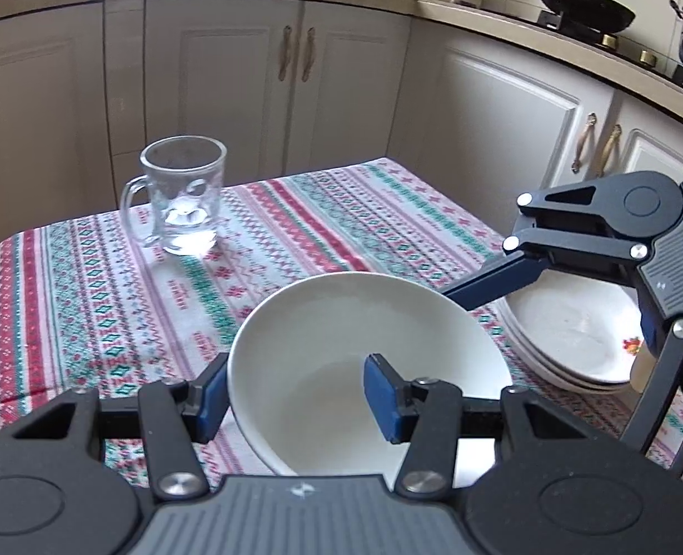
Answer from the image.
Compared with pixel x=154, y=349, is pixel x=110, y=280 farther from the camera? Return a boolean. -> true
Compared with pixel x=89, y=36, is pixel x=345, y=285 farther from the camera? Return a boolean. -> false
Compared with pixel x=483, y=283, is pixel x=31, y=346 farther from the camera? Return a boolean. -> true
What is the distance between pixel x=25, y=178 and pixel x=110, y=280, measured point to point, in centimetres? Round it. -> 62 cm
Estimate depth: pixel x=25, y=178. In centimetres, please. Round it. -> 69 cm
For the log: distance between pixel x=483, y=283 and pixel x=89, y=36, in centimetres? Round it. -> 85 cm
